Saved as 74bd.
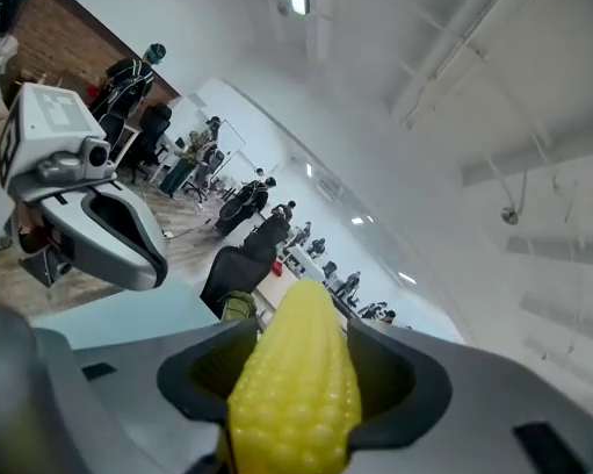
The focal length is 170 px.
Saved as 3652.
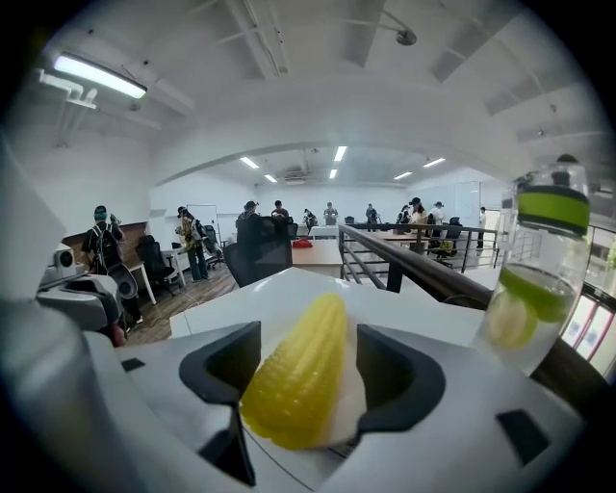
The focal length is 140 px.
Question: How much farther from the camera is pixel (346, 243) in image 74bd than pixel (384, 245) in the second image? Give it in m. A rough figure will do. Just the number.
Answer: 4.7

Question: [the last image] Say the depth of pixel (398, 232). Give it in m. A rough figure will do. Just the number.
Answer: 2.5

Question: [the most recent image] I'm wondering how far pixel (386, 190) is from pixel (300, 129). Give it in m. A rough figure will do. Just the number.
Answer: 5.0

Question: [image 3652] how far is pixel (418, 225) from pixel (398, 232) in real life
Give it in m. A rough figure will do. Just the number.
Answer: 0.6

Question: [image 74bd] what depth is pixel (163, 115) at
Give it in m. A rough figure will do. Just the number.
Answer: 2.1

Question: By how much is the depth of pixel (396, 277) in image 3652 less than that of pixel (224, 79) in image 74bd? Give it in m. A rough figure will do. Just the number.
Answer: 1.7

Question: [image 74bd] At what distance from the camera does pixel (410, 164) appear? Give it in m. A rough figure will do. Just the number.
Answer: 2.0

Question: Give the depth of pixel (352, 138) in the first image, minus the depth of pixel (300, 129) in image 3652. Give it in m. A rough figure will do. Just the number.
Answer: 0.5

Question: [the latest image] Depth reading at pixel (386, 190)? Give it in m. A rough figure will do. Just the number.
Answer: 5.3

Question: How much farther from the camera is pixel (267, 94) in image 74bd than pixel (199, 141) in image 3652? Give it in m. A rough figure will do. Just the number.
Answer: 0.5

